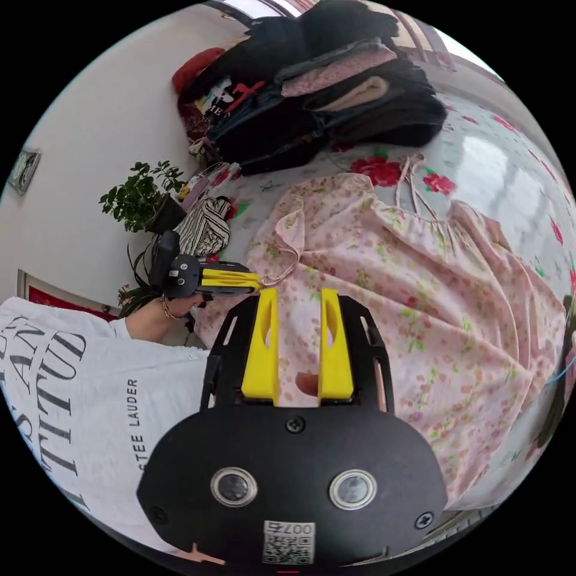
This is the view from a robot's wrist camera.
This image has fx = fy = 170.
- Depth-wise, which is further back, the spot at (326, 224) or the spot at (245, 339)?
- The spot at (326, 224), by depth.
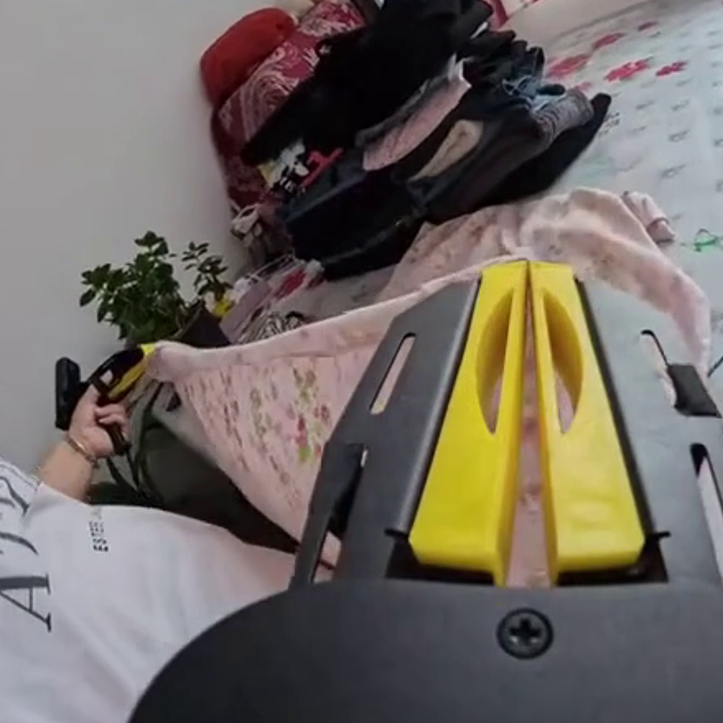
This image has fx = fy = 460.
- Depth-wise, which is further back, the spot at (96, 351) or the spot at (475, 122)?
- The spot at (96, 351), by depth.
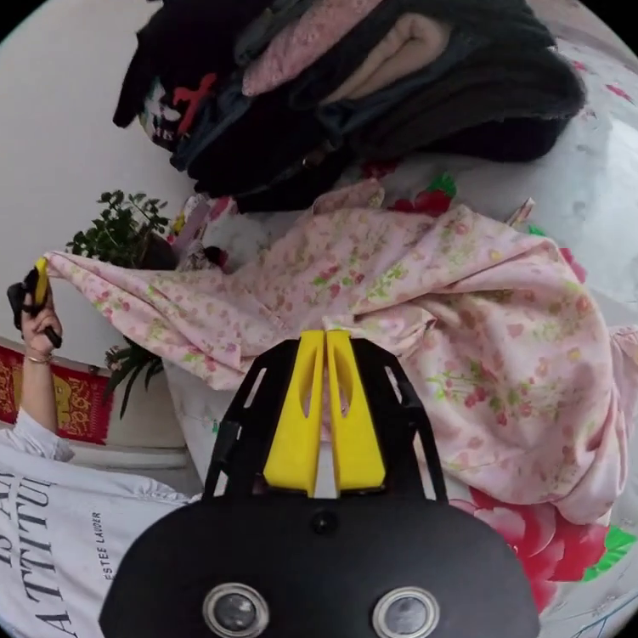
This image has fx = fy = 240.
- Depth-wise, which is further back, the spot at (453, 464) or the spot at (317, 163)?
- The spot at (317, 163), by depth.
